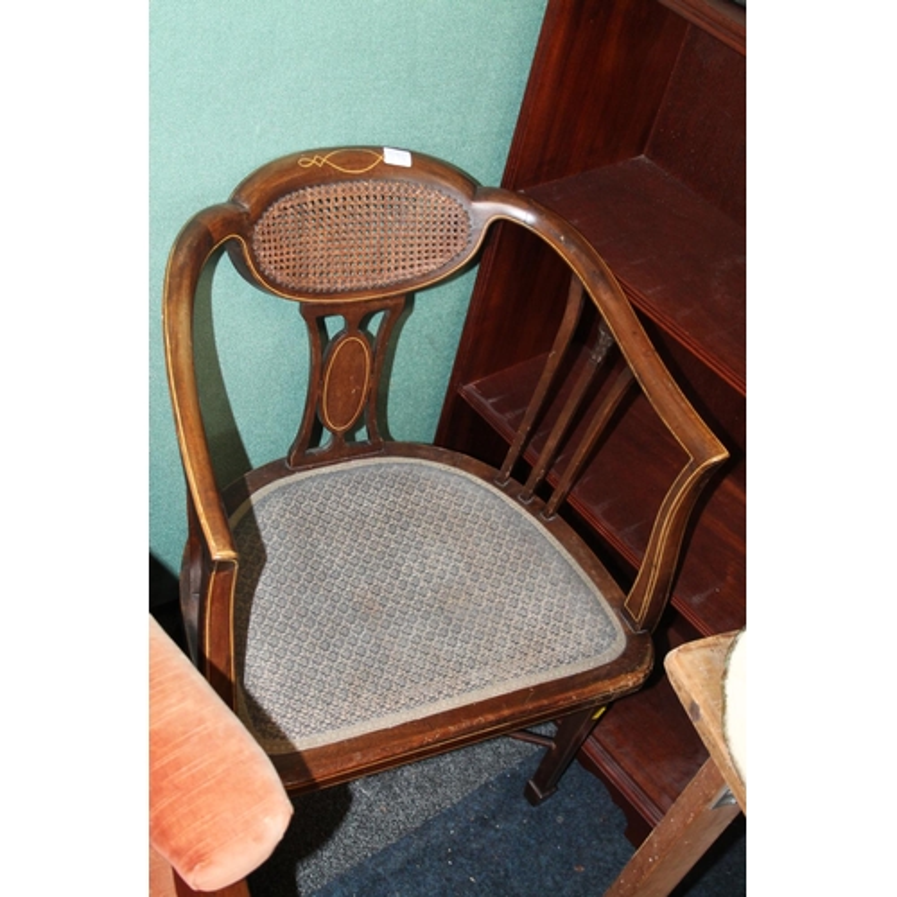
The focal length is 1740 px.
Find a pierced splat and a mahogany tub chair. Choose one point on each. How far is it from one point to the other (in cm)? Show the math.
Pierced splat: at (343, 379), depth ≈ 219.8 cm
Mahogany tub chair: at (406, 530), depth ≈ 218.5 cm
Difference across the image ≈ 20.5 cm
Depth difference = 219.8 - 218.5 = 1.3 cm
Straight-line distance = sqrt(difference across the image^2 + depth difference^2) = sqrt(20.5^2 + 1.3^2) = 20.5 cm
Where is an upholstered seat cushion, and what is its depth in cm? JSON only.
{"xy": [400, 601], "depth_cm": 210.2}
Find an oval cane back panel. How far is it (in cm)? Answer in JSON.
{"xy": [359, 235], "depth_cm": 207.8}
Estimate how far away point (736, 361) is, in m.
2.094
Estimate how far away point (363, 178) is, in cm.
204.8
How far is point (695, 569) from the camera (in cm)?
231.0
